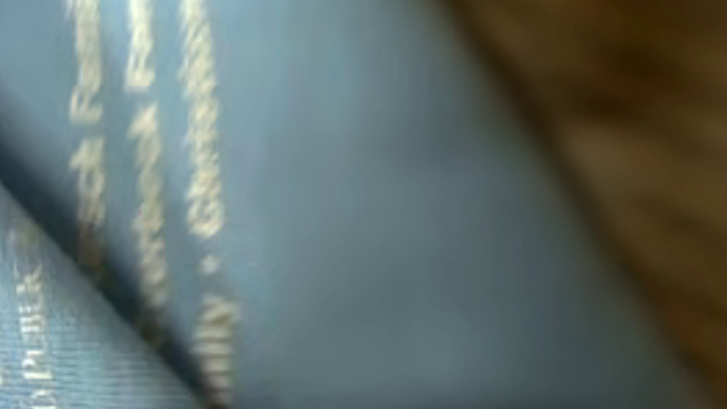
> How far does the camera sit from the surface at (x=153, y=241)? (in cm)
Around 11.0 centimetres.
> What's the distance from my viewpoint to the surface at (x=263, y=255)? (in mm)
It's 106 millimetres away.
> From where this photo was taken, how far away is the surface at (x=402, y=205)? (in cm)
The depth is 10.3 centimetres.
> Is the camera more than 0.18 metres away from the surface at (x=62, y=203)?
no
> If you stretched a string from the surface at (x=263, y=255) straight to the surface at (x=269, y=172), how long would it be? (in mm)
My estimate is 10 millimetres.
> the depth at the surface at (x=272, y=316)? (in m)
The camera is 0.105 metres from the surface at (x=272, y=316).
